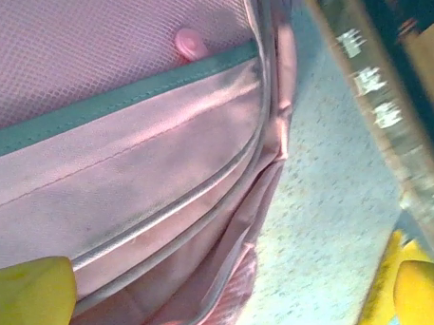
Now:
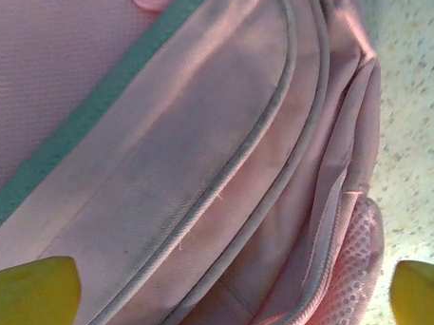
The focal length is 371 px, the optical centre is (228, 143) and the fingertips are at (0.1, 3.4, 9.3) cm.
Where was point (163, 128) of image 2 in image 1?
[157, 143]
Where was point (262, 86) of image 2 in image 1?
[233, 145]
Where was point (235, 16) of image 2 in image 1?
[235, 91]
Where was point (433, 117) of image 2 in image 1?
[289, 214]
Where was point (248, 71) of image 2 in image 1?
[228, 131]
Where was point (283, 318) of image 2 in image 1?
[181, 324]
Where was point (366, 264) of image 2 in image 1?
[239, 300]
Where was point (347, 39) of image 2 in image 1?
[274, 139]
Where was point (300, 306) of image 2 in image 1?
[197, 317]
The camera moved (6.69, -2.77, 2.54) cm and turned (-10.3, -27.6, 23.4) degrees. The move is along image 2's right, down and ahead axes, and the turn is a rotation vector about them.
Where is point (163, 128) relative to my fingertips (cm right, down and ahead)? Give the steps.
Same point in image 1: (157, 143)
Lens distortion: small
Corrected for the turn = (157, 143) rotated by (10.3, 27.6, -23.4) degrees = (327, 67)
Parallax in x = 327 - 163 = 164 px
Pixels from centre = 327 - 228 = 99 px
Depth = (focal length * move right - pixels from centre * move ahead) / parallax = (371 * 6.69 - 99 * 2.54) / 164 = (2481.99 - 251.46) / 164 = 2230.53 / 164 = 13.6 cm
Right of the camera = (x - centre x) * depth / focal length = (163 - 228) * 13.6 / 371 = -2.4 cm
Down from the camera = (y - centre y) * depth / focal length = (128 - 143) * 13.6 / 371 = -0.5 cm
Offset = (right, down, depth) - fingertips = (-2.4, -0.5, 13.6) - (0.1, 3.4, 9.3) = (-2.5, -3.9, 4.3) cm
Between the fingers? no
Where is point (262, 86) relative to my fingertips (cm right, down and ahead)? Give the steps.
Same point in image 1: (233, 145)
Lens distortion: small
Corrected for the turn = (233, 145) rotated by (10.3, 27.6, -23.4) degrees = (410, 31)
Parallax in x = 410 - 262 = 148 px
Pixels from centre = 410 - 228 = 182 px
Depth = (focal length * move right - pixels from centre * move ahead) / parallax = (371 * 6.69 - 182 * 2.54) / 148 = (2481.99 - 462.28) / 148 = 2019.71 / 148 = 13.6 cm
Right of the camera = (x - centre x) * depth / focal length = (262 - 228) * 13.6 / 371 = 1.2 cm
Down from the camera = (y - centre y) * depth / focal length = (86 - 143) * 13.6 / 371 = -2.1 cm
Offset = (right, down, depth) - fingertips = (1.2, -2.1, 13.6) - (0.1, 3.4, 9.3) = (1.1, -5.5, 4.3) cm
Between the fingers? no
